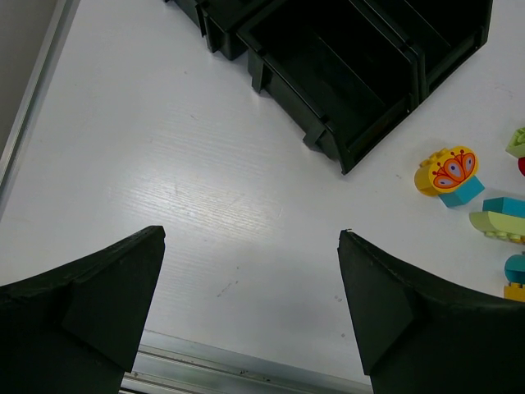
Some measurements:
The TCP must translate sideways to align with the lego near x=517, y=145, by 31.6 cm right.
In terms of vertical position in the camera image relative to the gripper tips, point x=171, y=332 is further down.
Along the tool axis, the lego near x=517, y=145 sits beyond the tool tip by 21.9 cm.
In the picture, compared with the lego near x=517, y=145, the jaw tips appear lower.
